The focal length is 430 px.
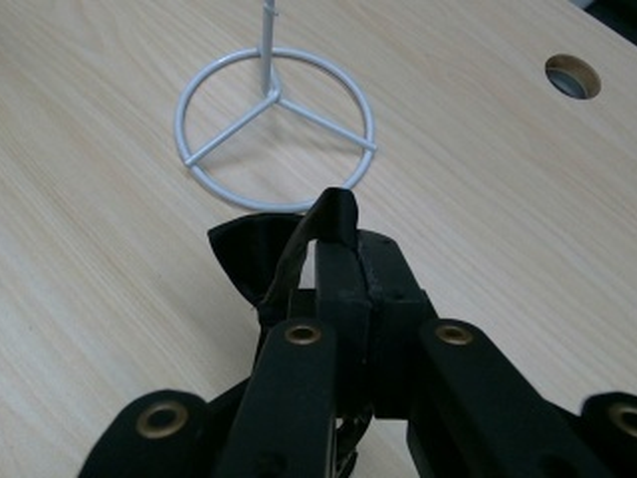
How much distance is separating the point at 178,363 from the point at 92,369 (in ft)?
0.144

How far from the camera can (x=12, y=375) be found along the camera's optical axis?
0.220 m

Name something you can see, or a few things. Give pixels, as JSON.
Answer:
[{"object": "black bow tie", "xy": [255, 255]}]

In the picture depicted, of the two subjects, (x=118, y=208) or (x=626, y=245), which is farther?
(x=626, y=245)

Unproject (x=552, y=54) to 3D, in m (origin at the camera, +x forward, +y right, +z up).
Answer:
(0.371, 0.201, 0.158)

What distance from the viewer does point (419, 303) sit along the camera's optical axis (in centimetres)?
7.9

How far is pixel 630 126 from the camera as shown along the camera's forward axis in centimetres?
34.9

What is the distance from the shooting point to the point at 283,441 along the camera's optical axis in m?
0.051

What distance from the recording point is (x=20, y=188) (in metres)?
0.260

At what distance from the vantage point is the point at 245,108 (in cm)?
30.6

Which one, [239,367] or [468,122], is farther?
[468,122]

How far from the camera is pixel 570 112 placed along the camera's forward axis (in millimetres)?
346

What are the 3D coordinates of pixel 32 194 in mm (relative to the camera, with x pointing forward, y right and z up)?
(260, -174, 27)

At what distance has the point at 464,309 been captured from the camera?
26.7cm

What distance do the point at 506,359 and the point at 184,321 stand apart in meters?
0.207

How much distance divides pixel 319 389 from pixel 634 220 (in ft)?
1.122

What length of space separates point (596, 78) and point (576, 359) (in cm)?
24.9
